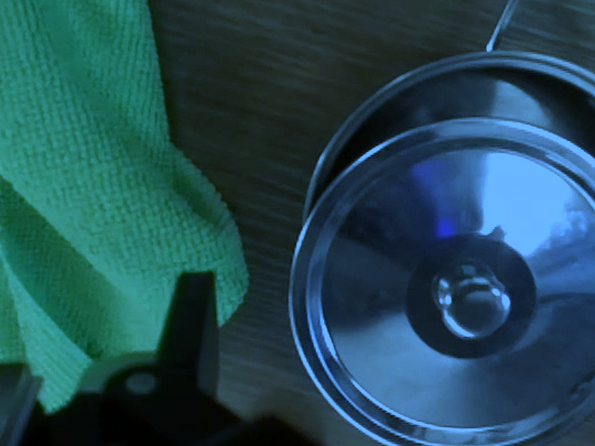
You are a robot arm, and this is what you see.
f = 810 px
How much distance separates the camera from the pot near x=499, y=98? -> 0.216 m
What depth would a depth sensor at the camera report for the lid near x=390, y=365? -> 0.227 m
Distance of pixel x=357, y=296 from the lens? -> 0.225 m
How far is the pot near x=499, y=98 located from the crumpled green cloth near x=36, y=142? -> 0.121 m
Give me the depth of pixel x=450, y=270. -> 0.218 m
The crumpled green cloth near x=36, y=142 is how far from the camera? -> 0.202 m
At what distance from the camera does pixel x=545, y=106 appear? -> 0.216 m
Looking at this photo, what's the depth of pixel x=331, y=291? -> 0.226 m
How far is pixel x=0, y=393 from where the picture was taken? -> 0.106 m
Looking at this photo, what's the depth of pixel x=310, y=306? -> 0.228 m
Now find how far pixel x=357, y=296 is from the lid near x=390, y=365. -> 0.022 m
